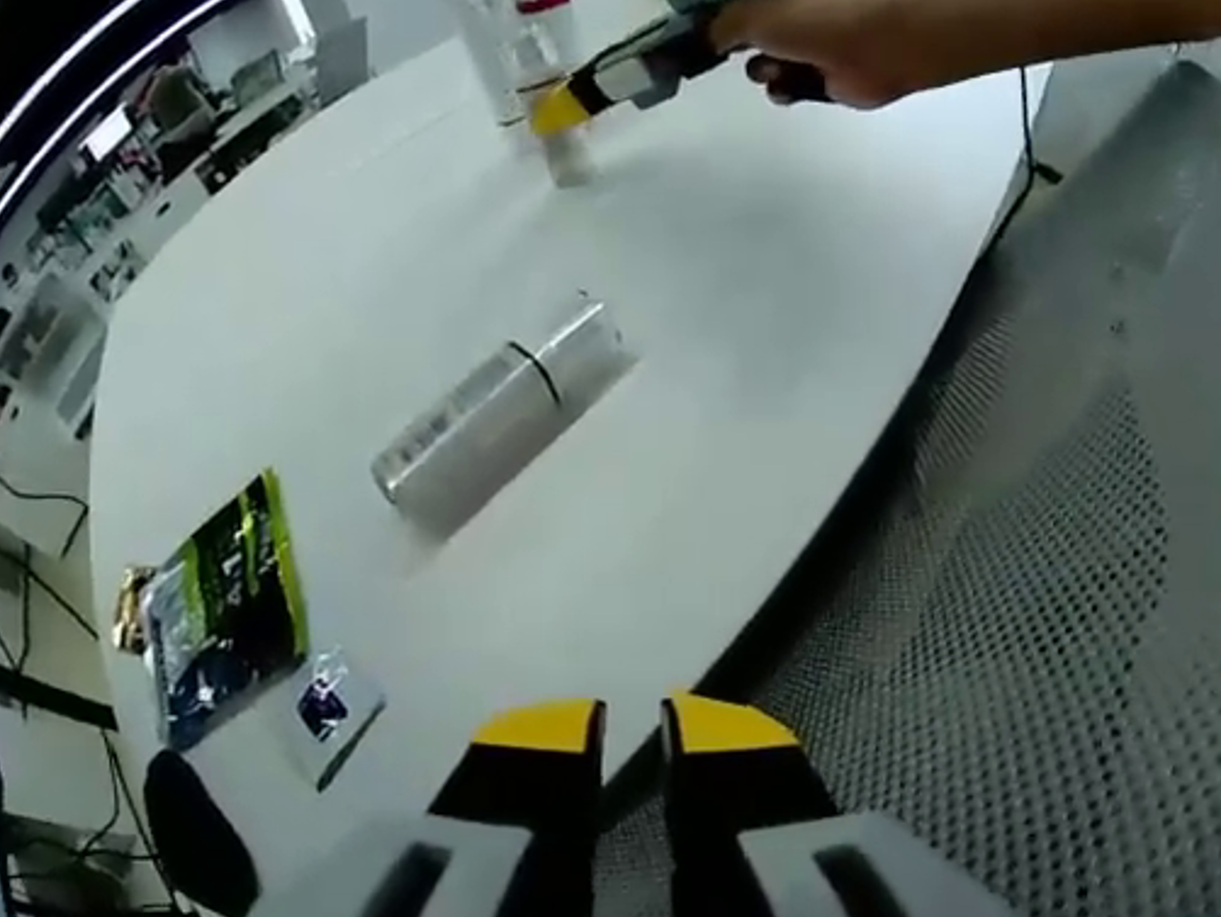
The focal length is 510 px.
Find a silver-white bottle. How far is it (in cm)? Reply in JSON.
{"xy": [494, 409], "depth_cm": 20.0}
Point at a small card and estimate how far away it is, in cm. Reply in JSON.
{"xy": [329, 709], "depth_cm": 17.1}
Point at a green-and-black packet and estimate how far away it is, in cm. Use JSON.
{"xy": [229, 604], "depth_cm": 19.8}
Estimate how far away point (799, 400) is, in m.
0.208
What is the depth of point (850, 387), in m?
0.208
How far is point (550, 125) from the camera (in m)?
0.256
